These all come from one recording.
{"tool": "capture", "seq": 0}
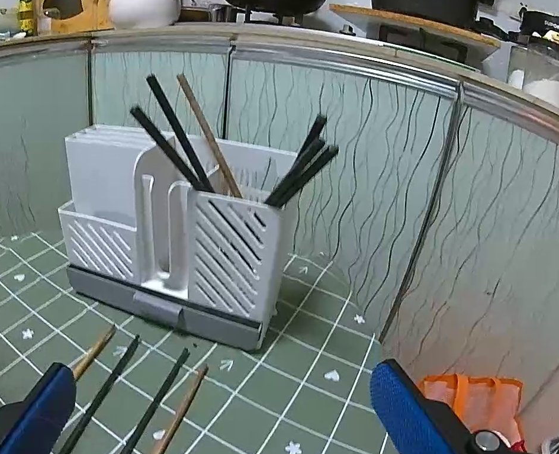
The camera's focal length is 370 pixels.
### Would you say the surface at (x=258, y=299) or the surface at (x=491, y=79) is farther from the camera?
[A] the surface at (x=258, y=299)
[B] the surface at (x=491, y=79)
B

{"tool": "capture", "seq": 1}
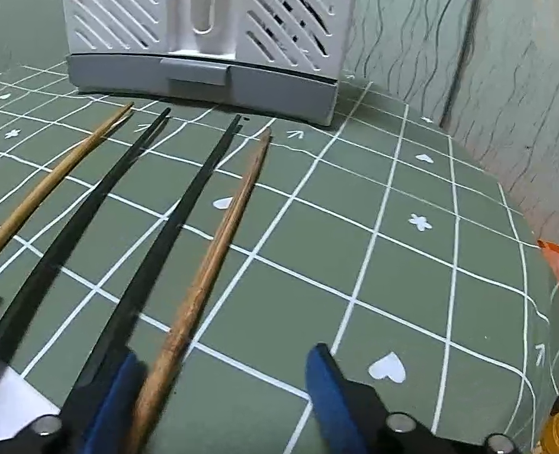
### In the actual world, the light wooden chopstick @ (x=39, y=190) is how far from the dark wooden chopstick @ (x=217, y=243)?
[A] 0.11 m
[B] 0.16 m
A

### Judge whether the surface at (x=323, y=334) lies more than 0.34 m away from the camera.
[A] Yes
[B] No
B

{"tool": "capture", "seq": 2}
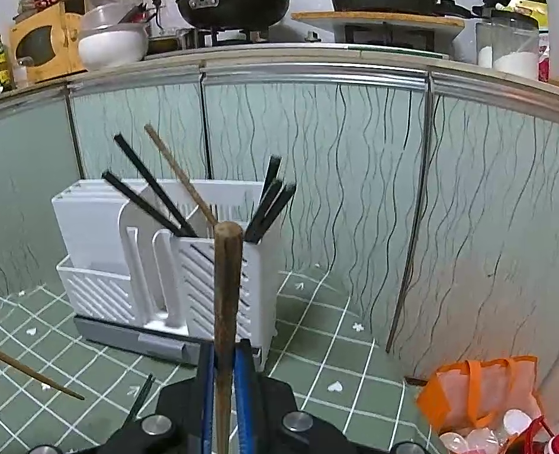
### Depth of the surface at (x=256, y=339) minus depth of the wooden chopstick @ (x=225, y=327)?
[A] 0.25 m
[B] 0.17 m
A

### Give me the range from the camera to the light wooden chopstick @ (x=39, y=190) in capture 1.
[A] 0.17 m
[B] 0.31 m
A

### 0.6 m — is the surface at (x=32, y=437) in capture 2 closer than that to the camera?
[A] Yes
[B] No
A

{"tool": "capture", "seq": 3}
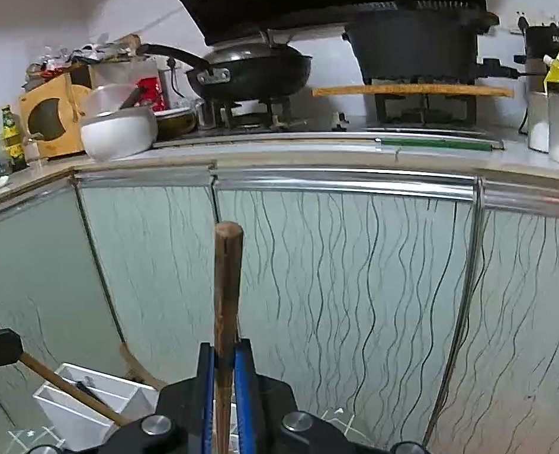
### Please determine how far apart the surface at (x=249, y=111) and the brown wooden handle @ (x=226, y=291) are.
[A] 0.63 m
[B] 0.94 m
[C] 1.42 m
B

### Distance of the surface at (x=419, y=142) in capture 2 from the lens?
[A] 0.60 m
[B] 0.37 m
A

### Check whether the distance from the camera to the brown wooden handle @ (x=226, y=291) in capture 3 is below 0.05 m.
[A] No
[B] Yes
A

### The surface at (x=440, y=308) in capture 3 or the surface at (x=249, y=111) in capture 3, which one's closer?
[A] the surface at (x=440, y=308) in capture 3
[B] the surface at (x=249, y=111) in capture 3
A

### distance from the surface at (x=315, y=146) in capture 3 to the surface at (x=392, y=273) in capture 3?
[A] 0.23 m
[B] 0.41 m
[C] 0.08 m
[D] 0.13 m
A

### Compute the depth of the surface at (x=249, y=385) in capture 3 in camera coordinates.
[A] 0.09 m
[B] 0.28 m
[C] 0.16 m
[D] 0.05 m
A

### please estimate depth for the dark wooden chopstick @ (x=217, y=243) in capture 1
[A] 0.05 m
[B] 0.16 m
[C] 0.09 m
B

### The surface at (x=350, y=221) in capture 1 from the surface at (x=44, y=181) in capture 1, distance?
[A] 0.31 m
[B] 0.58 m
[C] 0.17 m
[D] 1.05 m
C

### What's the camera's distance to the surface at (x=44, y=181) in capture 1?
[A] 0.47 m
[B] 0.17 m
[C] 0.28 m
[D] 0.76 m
B

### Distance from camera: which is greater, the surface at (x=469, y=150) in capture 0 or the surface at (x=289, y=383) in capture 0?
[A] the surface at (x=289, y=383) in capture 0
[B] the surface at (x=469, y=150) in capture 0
B

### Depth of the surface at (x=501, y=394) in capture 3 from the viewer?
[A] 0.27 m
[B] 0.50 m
B

